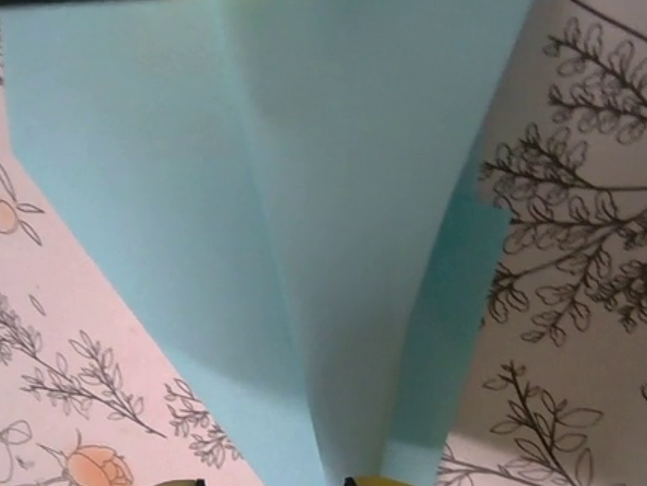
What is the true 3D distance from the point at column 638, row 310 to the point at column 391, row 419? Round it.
0.05 meters.
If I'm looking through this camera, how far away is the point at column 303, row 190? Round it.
0.10 meters.
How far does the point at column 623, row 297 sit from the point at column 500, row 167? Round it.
0.03 meters.
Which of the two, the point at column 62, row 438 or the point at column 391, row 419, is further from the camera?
The point at column 62, row 438.
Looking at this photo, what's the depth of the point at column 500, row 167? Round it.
0.10 meters.
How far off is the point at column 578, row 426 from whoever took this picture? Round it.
0.10 meters.
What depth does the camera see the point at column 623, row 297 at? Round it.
0.10 meters.
